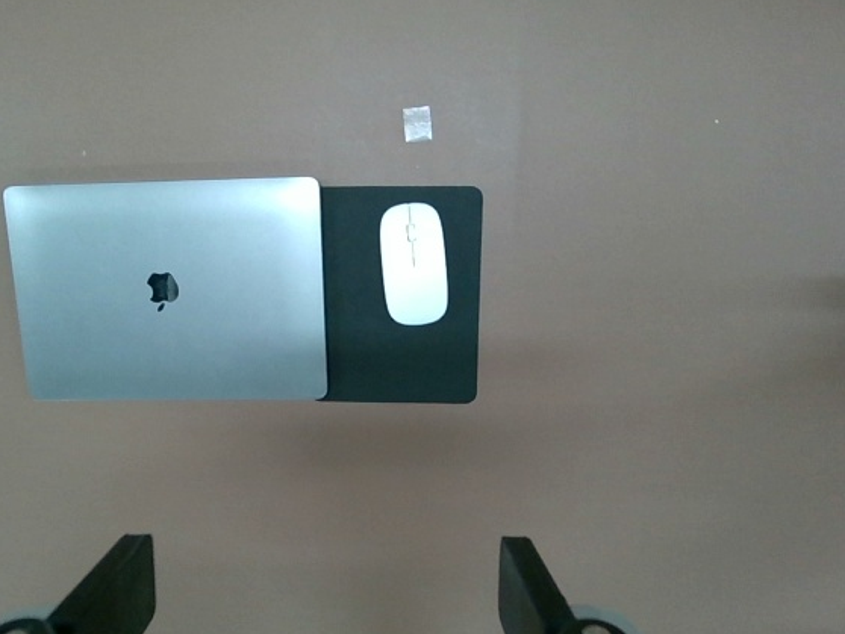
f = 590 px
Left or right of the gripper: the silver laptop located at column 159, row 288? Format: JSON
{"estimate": "left"}
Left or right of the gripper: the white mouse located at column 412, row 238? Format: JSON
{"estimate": "right"}
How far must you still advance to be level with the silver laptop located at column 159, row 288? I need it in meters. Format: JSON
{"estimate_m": 0.400}
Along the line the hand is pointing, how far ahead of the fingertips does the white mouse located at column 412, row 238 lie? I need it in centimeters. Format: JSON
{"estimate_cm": 39.1}
